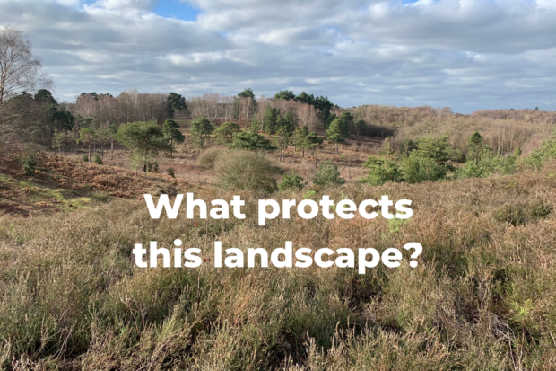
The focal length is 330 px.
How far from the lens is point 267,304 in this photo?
9.25ft

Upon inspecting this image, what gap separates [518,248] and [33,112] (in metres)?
24.9

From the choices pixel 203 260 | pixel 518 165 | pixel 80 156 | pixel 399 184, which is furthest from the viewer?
pixel 80 156

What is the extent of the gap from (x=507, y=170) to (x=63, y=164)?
30.4 meters

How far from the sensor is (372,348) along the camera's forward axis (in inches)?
86.0

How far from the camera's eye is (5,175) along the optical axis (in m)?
20.3

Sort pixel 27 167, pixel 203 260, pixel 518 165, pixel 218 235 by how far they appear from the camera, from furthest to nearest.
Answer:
pixel 27 167 → pixel 518 165 → pixel 218 235 → pixel 203 260

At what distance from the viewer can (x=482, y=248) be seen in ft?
13.4

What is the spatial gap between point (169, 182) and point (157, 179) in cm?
123

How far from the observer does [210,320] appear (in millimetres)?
2711

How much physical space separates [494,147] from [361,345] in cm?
7127

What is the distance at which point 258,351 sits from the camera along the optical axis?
2.32 metres

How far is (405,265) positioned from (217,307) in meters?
2.02

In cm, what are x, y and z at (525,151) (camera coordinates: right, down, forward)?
(3591, -495, 4850)

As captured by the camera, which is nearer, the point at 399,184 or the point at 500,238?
the point at 500,238

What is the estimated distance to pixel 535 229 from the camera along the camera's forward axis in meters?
4.26

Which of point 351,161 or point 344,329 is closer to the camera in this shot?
point 344,329

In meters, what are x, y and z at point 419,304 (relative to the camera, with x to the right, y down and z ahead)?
(1.20, 1.02, 2.84)

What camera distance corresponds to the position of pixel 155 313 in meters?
2.74

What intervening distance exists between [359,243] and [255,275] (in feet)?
6.83

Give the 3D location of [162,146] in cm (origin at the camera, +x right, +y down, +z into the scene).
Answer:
(-1265, -423, 3662)

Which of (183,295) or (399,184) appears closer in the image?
(183,295)

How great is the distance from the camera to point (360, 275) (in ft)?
12.6
